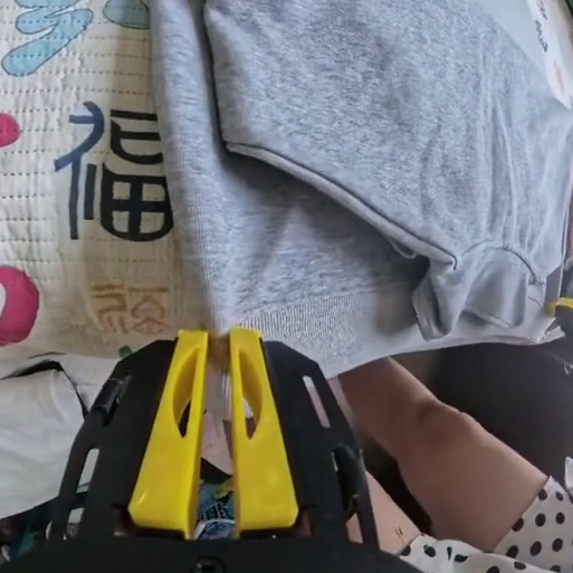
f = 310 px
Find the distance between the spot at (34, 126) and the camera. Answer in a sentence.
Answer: Measured from the camera, the spot at (34, 126) is 15.9 cm away.
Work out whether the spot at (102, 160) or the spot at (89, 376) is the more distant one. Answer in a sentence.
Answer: Between the spot at (102, 160) and the spot at (89, 376), the one lying at greater depth is the spot at (89, 376).
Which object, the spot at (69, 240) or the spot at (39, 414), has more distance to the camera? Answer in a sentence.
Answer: Of the spot at (69, 240) and the spot at (39, 414), the one farther from the camera is the spot at (39, 414).
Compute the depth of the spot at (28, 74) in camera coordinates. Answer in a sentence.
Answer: The distance between the lens and the spot at (28, 74) is 14.9 cm.
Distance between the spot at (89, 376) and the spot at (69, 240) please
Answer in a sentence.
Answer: Measured in 3D, the distance from the spot at (89, 376) to the spot at (69, 240) is 30.6 cm.
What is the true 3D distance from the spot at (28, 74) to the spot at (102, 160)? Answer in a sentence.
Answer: The Euclidean distance from the spot at (28, 74) to the spot at (102, 160) measures 9.5 cm.
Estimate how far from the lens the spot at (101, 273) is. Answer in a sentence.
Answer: The distance from the camera to the spot at (101, 273) comes out to 22.0 cm.
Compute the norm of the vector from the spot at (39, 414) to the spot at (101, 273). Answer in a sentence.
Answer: A straight line from the spot at (39, 414) to the spot at (101, 273) would be 28.5 cm long.
